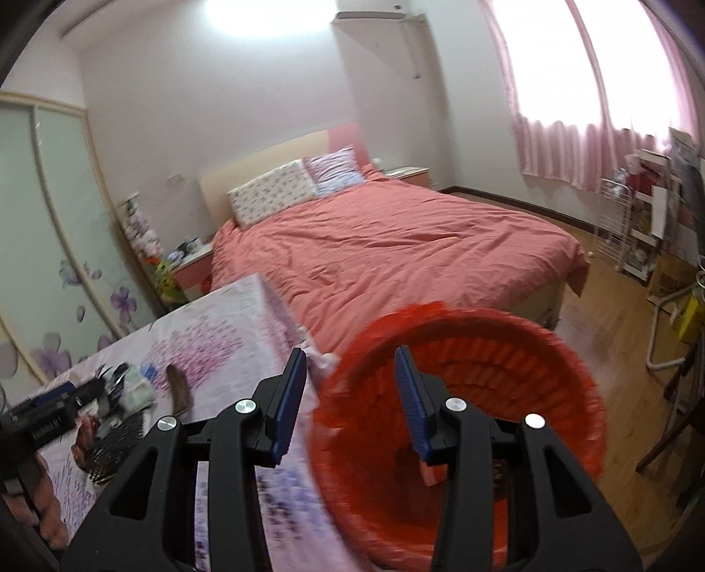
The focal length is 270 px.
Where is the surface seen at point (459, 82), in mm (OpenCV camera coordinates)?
(1096, -2086, 2038)

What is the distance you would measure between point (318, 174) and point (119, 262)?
1848 mm

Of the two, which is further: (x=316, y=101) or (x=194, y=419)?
(x=316, y=101)

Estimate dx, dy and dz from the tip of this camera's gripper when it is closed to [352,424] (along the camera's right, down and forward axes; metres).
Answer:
(-0.001, 0.100, 0.116)

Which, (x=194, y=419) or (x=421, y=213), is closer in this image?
(x=194, y=419)

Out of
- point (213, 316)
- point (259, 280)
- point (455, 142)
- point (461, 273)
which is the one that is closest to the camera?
point (213, 316)

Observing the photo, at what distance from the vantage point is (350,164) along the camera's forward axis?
7.152 ft

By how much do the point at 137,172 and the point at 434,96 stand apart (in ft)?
10.048

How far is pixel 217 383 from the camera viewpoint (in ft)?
0.947

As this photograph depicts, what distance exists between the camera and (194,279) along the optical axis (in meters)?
1.893

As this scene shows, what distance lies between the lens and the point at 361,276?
92.5 centimetres

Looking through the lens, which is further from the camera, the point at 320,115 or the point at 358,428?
the point at 320,115

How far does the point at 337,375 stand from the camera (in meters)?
0.266

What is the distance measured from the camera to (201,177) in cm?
190.0

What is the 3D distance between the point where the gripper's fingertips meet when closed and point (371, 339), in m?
0.160

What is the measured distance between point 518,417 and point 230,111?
8.407ft

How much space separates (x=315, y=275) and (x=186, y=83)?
218.1cm

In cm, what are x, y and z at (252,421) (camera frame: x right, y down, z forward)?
(-3.1, 4.2, 7.4)

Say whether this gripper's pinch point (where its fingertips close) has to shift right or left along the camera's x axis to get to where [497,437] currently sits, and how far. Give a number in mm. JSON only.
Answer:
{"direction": "right", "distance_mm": 44}

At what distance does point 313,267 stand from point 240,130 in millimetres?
1684

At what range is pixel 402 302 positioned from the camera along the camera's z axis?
0.732 m

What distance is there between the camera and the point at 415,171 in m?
2.272

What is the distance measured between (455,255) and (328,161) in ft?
5.509

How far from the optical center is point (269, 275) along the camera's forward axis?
1084mm

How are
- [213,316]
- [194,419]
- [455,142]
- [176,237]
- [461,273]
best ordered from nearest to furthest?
[194,419], [213,316], [461,273], [176,237], [455,142]

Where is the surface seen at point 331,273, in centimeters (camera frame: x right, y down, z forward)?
(-7.7, -4.7, 99.8)

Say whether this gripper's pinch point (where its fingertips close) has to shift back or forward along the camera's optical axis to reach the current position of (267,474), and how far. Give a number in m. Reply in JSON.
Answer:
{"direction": "forward", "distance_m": 0.050}
